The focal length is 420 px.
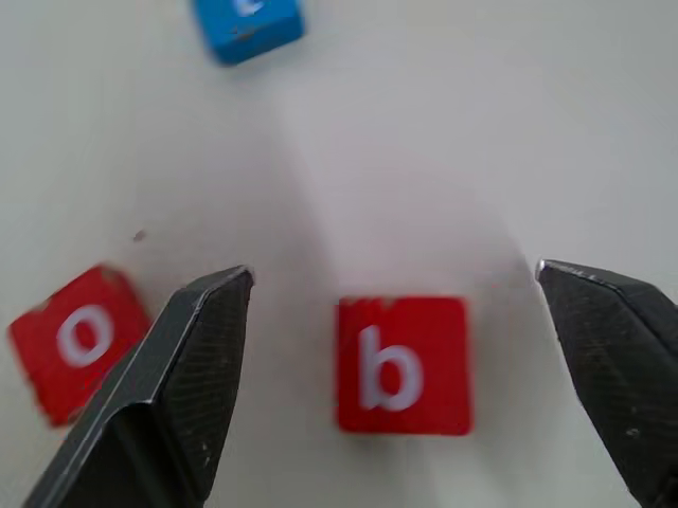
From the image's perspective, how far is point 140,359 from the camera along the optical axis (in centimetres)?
6.3

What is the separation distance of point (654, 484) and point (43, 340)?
0.422 ft

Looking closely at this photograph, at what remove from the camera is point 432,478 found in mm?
101

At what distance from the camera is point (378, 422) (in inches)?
3.67

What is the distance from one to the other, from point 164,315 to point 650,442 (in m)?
0.08

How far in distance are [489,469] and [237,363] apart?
0.215 feet

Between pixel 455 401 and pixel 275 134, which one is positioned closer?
pixel 455 401

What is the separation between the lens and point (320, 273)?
0.12 m

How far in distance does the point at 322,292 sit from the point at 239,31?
0.08 meters

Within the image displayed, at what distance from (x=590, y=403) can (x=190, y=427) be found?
7.3cm

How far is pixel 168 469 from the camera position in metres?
0.06

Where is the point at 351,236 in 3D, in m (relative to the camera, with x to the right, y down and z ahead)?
(0.005, -0.005, 0.118)

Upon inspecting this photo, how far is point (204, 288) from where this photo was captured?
7.9cm

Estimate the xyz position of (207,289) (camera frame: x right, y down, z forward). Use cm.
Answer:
(-2.4, 0.7, 7.9)

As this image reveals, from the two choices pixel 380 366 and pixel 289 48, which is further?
pixel 289 48

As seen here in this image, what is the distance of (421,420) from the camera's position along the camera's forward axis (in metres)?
0.09

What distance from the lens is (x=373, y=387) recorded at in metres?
0.09

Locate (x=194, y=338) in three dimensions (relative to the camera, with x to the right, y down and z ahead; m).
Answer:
(-0.023, 0.014, 0.068)

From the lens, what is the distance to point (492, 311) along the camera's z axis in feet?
0.35
